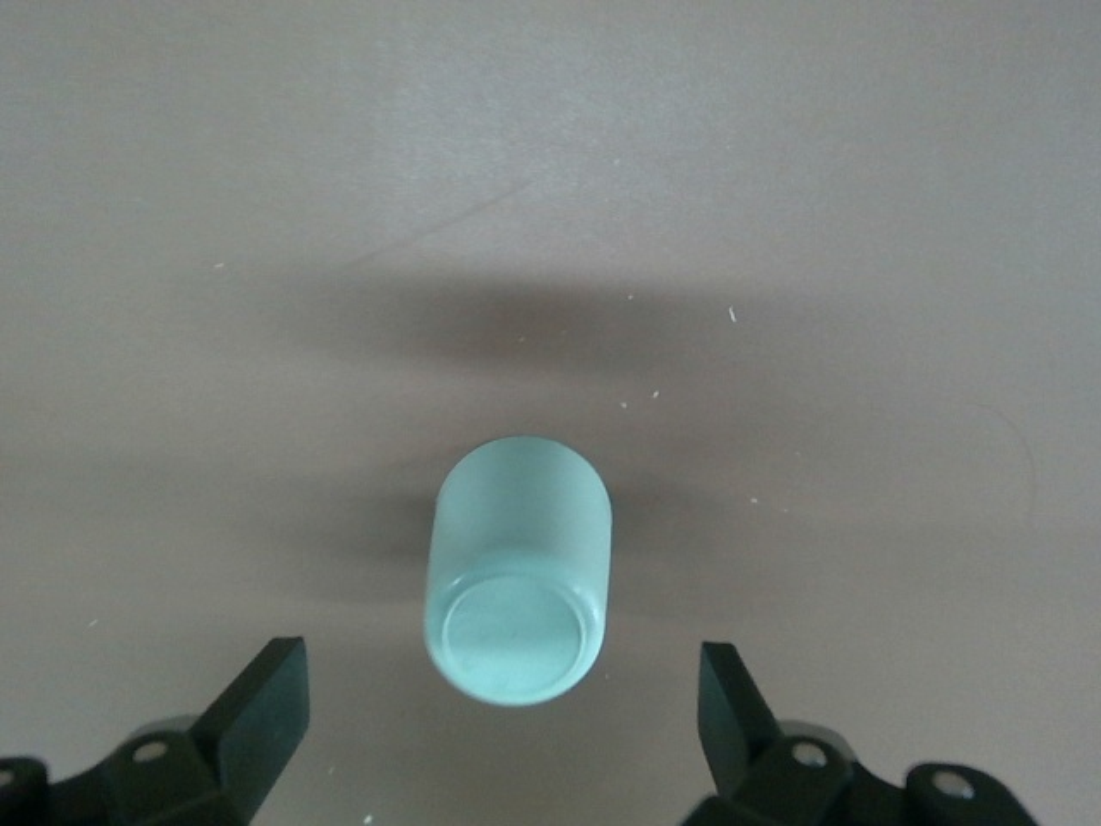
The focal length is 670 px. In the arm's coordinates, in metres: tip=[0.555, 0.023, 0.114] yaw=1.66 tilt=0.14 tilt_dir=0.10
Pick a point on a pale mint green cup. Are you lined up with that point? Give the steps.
Pale mint green cup: pixel (522, 529)
Going straight down, the gripper lands at: (516, 595)
Offset right in the image ≈ 0.002 m
Offset up in the image ≈ 0.013 m
Image right, in the arm's axes = (cos(yaw), sin(yaw)) = (cos(1.66), sin(1.66)) = (-0.089, 0.996)
Image up, in the arm's axes = (-sin(yaw), cos(yaw)) = (-0.996, -0.089)
Move = offset right × image right + offset up × image up = 0.002 × (-0.089, 0.996) + 0.013 × (-0.996, -0.089) = (-0.013, 0.001) m
Goal = tip + move = (0.555, 0.023) + (-0.013, 0.001) = (0.542, 0.024) m
Length of the move = √((-0.013)² + 0.001²) = 0.013 m
Lined up (within 0.02 m)? 0.013 < 0.02, so yes
